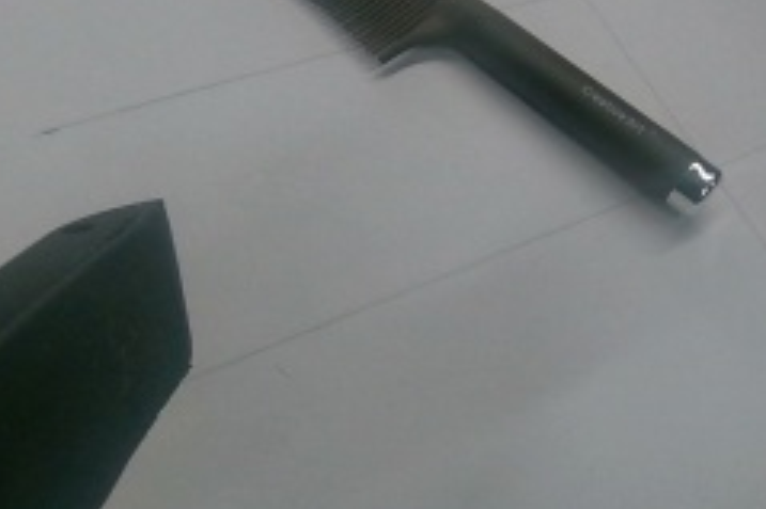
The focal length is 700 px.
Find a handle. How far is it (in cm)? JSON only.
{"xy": [594, 116], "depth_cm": 22.9}
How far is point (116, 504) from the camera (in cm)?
17.0
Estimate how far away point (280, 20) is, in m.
0.243
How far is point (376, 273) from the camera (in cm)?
20.8
